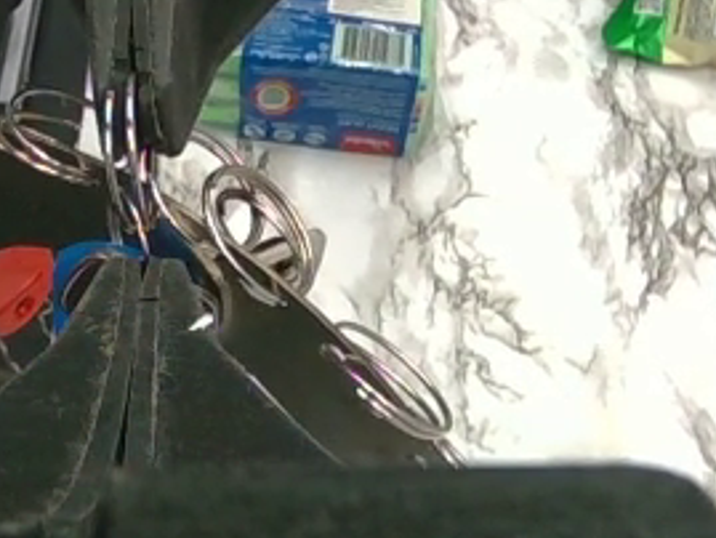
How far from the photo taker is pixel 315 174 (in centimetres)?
56.4

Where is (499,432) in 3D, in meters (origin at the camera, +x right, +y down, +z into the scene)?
(0.061, 0.071, 0.491)

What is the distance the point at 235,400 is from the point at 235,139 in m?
0.485

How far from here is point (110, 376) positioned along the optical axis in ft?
0.327

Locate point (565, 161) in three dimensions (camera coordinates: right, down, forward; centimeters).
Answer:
(11.1, -6.0, 59.0)

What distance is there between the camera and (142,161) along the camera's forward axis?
0.146 m

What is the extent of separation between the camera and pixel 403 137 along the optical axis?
0.559 meters

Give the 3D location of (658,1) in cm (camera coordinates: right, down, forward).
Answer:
(17.4, -15.7, 63.0)

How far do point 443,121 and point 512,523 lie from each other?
57.1cm

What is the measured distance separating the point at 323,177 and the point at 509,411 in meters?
0.155

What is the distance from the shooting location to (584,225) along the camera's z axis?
565 mm

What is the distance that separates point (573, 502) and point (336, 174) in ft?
1.749

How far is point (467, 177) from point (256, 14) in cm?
39.8

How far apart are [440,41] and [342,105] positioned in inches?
4.68

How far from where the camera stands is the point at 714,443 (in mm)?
503

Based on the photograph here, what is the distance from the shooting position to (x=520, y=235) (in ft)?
1.827

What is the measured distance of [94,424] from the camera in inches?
3.47

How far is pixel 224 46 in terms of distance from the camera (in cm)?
17.3
